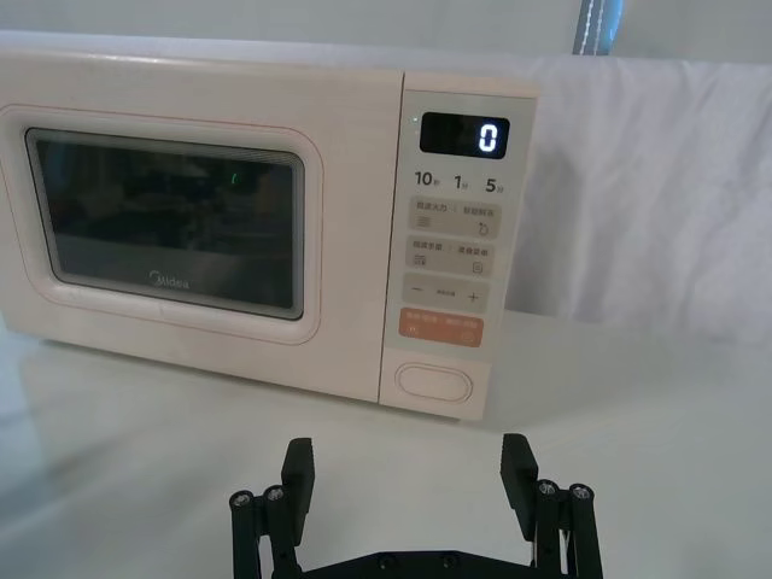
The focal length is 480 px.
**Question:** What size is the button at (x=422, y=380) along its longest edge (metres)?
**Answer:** 0.056 metres.

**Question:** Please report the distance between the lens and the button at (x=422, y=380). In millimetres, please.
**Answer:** 356 millimetres.

